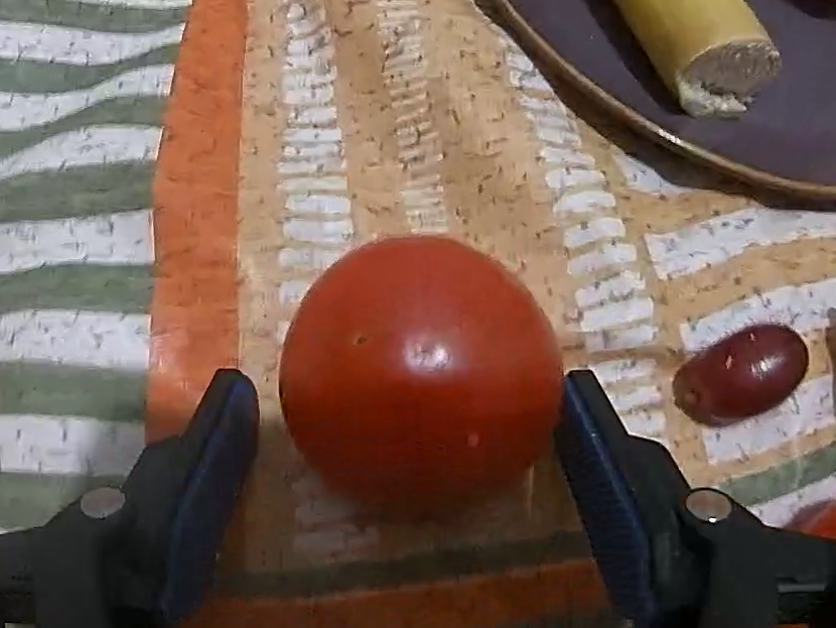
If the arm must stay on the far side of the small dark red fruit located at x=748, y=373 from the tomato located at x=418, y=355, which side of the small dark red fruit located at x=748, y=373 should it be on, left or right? right
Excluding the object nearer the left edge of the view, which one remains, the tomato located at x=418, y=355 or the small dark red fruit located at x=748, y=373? the small dark red fruit
